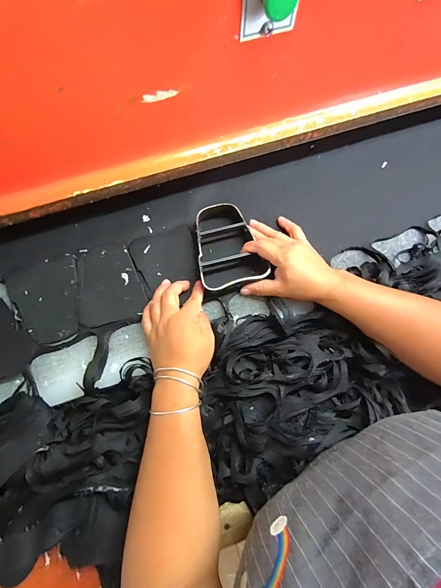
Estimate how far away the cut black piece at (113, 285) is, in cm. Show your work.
Edge pixels: (111, 243), (110, 323)
Actual span ~ 12.1 cm
Apparent span = sqrt((111 - 110)**2 + (323 - 243)**2) = 80 px
Focal length ~ 280 px
Distance from the camera = focal length * actual span / apparent span = 280 * 12.1 / 80 = 42.4 cm
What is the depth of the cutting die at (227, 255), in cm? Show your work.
Edge pixels: (214, 204), (239, 285)
Actual span ~ 12.7 cm
Apparent span = sqrt((239 - 214)**2 + (285 - 204)**2) = 85 px
Distance from the camera = focal length * actual span / apparent span = 280 * 12.7 / 85 = 41.8 cm
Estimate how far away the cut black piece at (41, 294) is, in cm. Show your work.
Edge pixels: (47, 259), (47, 345)
Actual span ~ 12.6 cm
Apparent span = 345 - 259 = 86 px
Distance from the camera = focal length * actual span / apparent span = 280 * 12.6 / 86 = 41.0 cm
